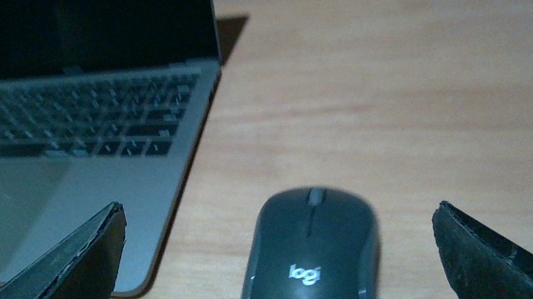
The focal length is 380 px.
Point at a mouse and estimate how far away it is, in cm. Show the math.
Location: (309, 273)
Edges: (246, 271), (376, 273)
Size in the image = √((376 − 246)² + (273 − 271)²) = 130 px
True size ≈ 5.4 cm
Depth = focal length × true size ÷ size in the image = 380 × 5.4 ÷ 130 = 15.8 cm
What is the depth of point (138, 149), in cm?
26.2
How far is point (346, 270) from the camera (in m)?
0.15
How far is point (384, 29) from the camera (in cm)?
36.3
